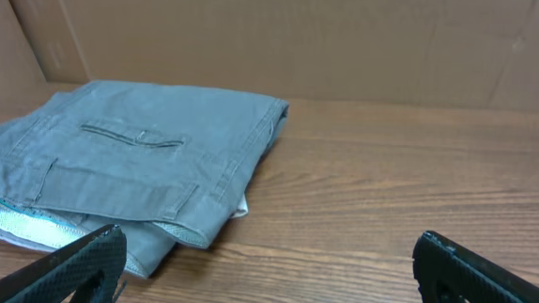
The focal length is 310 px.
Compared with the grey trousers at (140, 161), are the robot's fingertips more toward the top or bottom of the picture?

The robot's fingertips are closer to the bottom edge than the grey trousers at (140, 161).

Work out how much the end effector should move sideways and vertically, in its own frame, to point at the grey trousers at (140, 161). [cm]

Move the gripper 13.5 centimeters to the left and 8.9 centimeters down.

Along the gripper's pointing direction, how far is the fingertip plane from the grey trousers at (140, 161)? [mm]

Still 196 millimeters.

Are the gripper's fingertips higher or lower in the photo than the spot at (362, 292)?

The gripper's fingertips are higher in the photo.

